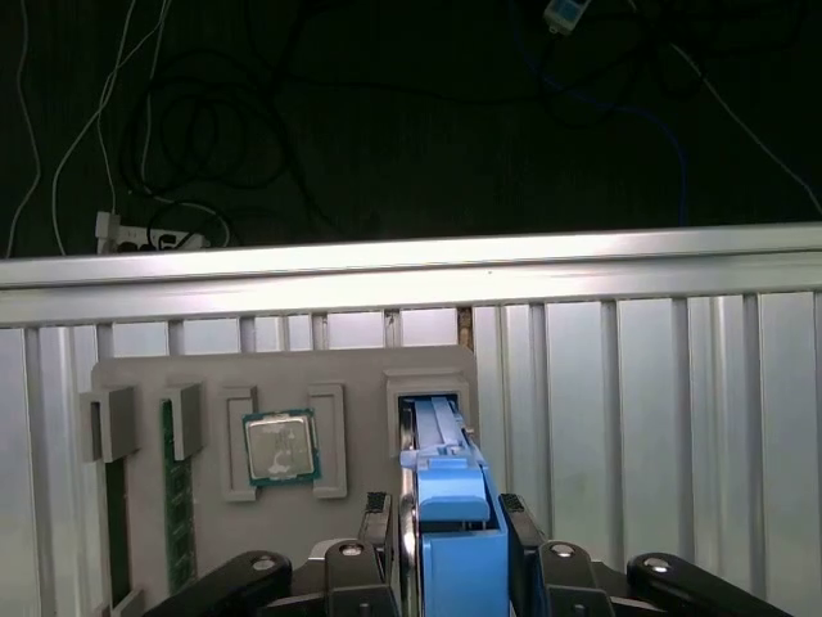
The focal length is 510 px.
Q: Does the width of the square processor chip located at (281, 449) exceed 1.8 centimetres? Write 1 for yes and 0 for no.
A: 1
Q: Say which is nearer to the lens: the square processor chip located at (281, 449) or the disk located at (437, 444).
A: disk
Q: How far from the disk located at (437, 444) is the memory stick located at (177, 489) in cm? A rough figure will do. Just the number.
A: 16
